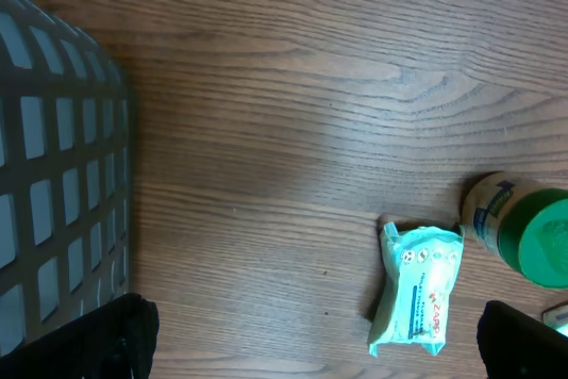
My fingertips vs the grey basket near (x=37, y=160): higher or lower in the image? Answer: Lower
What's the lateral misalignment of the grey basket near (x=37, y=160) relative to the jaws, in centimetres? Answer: Left by 10.9 centimetres
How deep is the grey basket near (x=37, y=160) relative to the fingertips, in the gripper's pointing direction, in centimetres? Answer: 5.7 centimetres
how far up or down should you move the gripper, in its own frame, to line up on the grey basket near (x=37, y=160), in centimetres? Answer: Up by 2.4 centimetres
